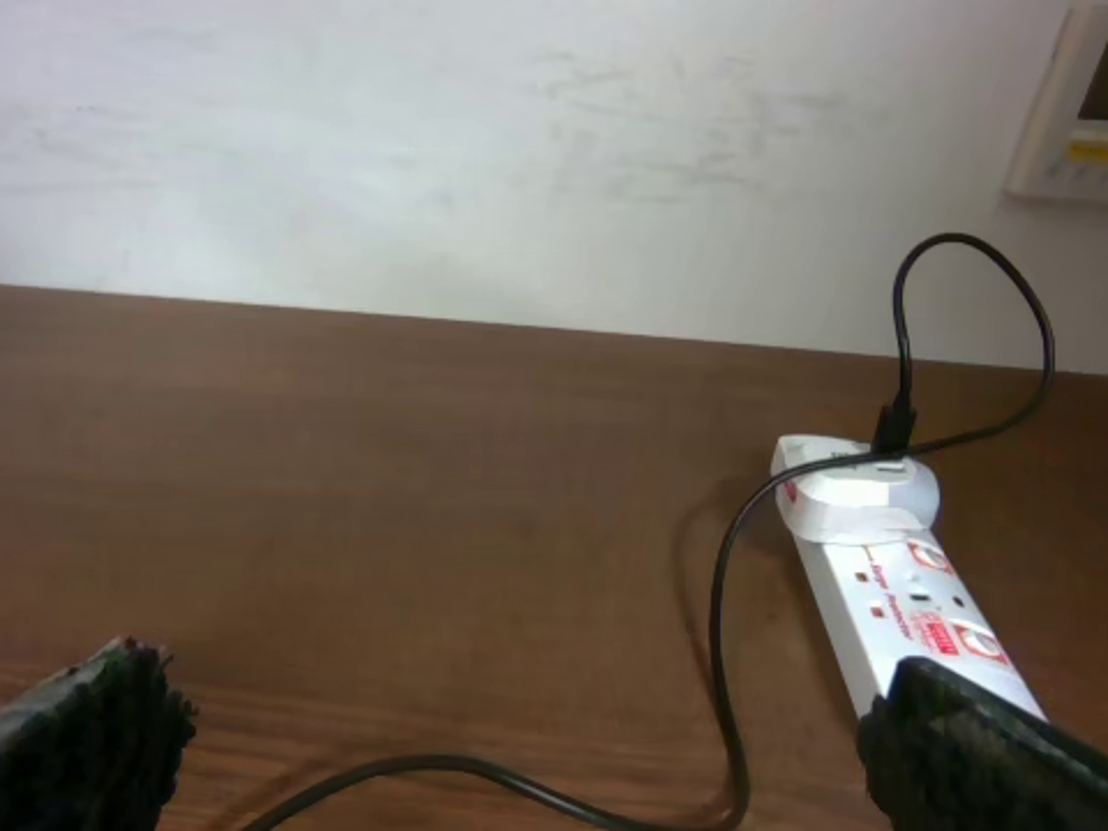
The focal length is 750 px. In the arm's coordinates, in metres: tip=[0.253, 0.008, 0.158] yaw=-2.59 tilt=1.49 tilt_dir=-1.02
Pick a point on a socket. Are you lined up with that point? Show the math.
Socket: at (885, 575)
Where the gripper would land if it went straight down: below the image
Offset right in the image ≈ 0.169 m
Offset up in the image ≈ 0.196 m
Image right, in the arm's axes = (cos(yaw), sin(yaw)) = (cos(-2.59), sin(-2.59)) = (-0.852, -0.524)
Image up, in the arm's axes = (-sin(yaw), cos(yaw)) = (0.524, -0.852)
Move = offset right * image right + offset up * image up = 0.169 * (-0.852, -0.524) + 0.196 * (0.524, -0.852) = (-0.041, -0.256) m
Target = tip + move = (0.253, 0.008) + (-0.041, -0.256) = (0.212, -0.248) m
Distance to move = sqrt((-0.041)^2 + (-0.256)^2) = 0.259 m
Lined up (within 0.02 m)? 0.259 >= 0.02, so no
